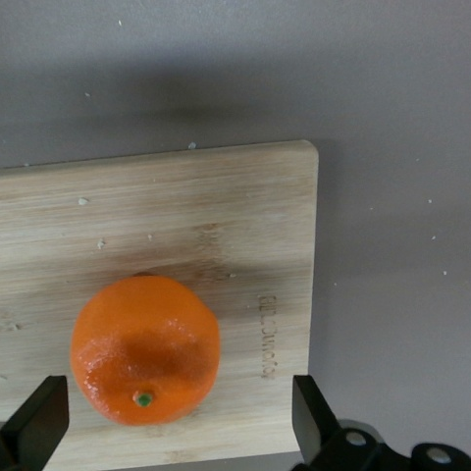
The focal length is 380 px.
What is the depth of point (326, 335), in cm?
25.2
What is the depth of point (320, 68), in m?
0.17
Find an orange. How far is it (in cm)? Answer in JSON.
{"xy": [145, 364], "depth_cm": 16.6}
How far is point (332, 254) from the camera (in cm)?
22.3
